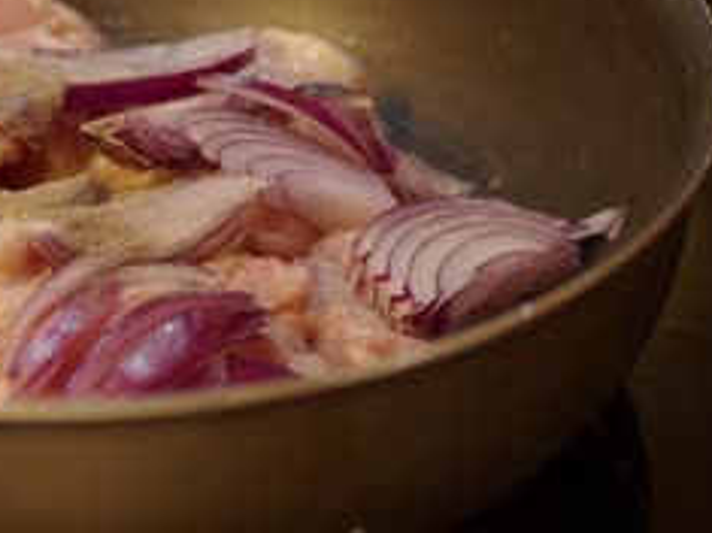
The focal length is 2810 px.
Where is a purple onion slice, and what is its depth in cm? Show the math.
Pixel: (149, 71)
Opposite edges: (68, 89), (252, 46)
Apparent size = sqrt((252 - 68)^2 + (89 - 46)^2) = 189 px
Physical size ≈ 4.0 cm
Depth = focal length * physical size / apparent size = 2810 * 4.0 / 189 = 59.5 cm
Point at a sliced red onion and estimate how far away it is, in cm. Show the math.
Pixel: (134, 334)
Opposite edges: (10, 343), (262, 325)
Apparent size = sqrt((262 - 10)^2 + (343 - 325)^2) = 253 px
Physical size ≈ 4.5 cm
Depth = focal length * physical size / apparent size = 2810 * 4.5 / 253 = 50.0 cm
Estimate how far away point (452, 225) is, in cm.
54.4
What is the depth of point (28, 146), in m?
0.575
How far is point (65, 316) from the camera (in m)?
0.503
